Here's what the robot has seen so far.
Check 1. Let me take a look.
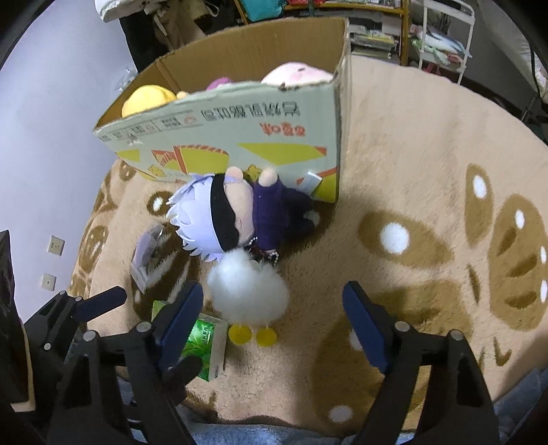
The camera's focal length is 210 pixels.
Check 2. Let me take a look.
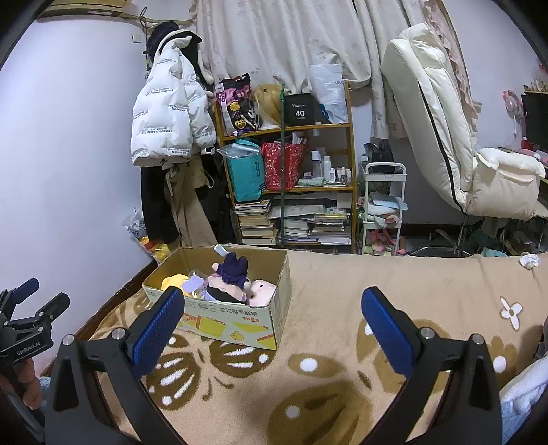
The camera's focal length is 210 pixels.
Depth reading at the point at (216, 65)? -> Roughly 99.4 centimeters from the viewpoint.
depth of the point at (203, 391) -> Roughly 24.3 centimeters.
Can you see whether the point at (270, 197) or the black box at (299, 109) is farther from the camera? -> The point at (270, 197), I'd say.
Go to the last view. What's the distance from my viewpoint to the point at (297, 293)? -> That's 42.5 centimeters.
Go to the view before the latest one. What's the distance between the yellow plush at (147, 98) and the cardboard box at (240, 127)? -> Straight line: 13.8 centimeters.
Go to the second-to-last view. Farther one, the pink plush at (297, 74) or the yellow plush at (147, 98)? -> The yellow plush is further.
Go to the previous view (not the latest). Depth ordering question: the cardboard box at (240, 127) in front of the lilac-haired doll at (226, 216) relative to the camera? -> yes
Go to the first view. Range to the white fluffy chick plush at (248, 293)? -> The depth is 12.6 centimeters.
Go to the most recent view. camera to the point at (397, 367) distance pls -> It's 6.0 centimeters away.
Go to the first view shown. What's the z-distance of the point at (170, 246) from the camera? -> The depth is 20.2 centimeters.
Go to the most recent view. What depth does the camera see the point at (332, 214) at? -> It's roughly 112.5 centimeters from the lens.
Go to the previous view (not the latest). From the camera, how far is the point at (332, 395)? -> The point at (332, 395) sits about 12.4 centimeters away.
